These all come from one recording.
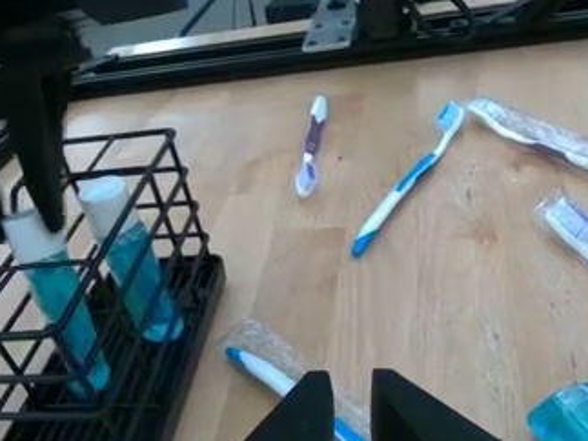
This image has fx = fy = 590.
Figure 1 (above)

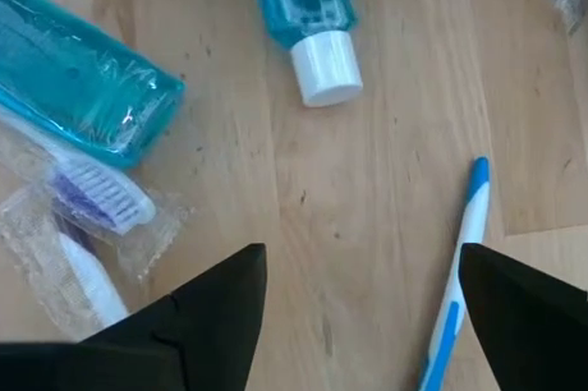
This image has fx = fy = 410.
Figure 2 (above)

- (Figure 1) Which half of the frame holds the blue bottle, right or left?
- left
